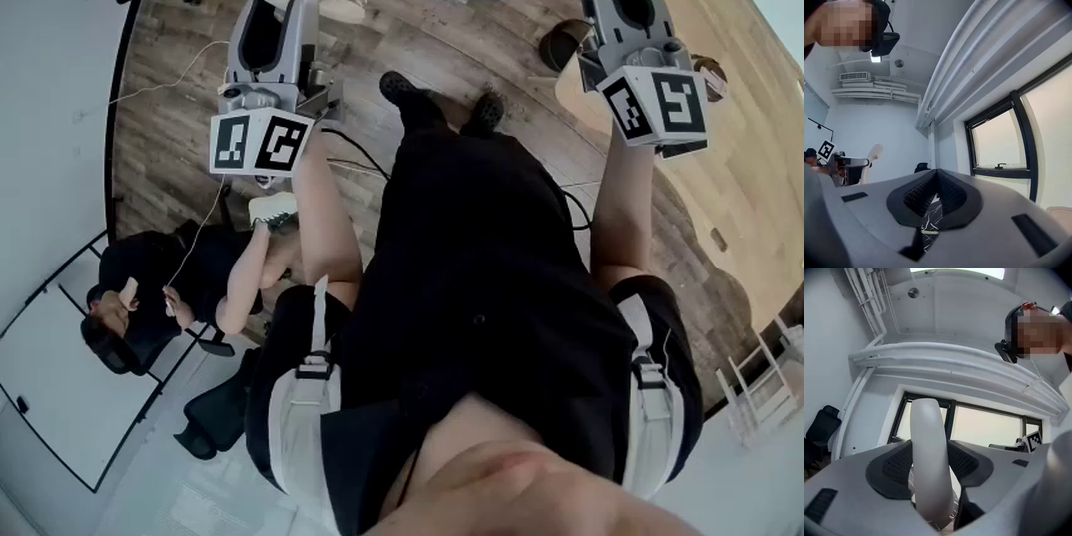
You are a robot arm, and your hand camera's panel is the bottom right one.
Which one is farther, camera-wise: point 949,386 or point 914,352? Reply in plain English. Point 949,386 is further.
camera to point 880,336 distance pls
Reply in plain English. 105.3 cm.
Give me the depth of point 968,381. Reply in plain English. 121.0 cm, roughly.
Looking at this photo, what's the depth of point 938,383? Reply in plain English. Maybe 120.5 cm.
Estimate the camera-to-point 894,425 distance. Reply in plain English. That's 121.5 cm.
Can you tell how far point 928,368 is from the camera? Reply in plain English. About 111.6 cm.
